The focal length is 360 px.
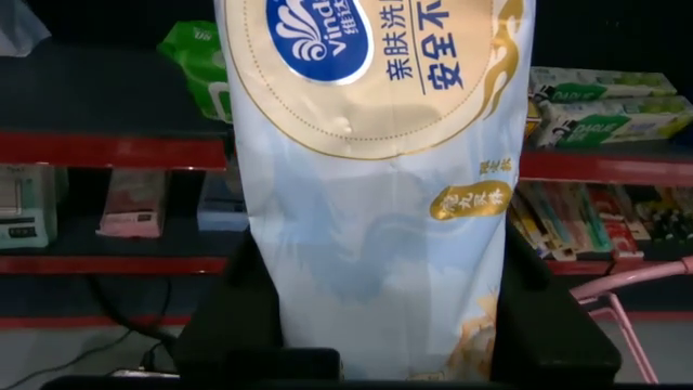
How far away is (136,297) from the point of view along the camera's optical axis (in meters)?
1.09

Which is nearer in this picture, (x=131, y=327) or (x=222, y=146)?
(x=222, y=146)

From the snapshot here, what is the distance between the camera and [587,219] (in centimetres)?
89.0

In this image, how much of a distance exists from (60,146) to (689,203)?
139.2 cm

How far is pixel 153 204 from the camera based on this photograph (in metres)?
0.78

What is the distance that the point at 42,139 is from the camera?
1.343 feet

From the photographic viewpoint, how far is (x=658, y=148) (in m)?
0.49

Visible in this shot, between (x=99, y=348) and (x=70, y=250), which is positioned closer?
(x=70, y=250)

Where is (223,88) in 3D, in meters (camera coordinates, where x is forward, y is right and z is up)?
(0.356, -0.119, 0.109)

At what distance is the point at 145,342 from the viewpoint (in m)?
1.11

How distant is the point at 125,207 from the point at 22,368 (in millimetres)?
737

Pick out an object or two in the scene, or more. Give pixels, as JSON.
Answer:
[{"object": "tall pale pouch", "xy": [368, 163]}]

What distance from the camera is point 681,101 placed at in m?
0.47

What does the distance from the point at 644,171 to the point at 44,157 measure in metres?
0.78

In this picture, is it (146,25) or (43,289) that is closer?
(146,25)

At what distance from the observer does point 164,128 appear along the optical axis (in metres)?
0.42

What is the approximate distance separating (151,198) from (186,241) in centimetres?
12.1

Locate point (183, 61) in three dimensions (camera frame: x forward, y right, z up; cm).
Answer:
(34.1, -15.2, 13.1)
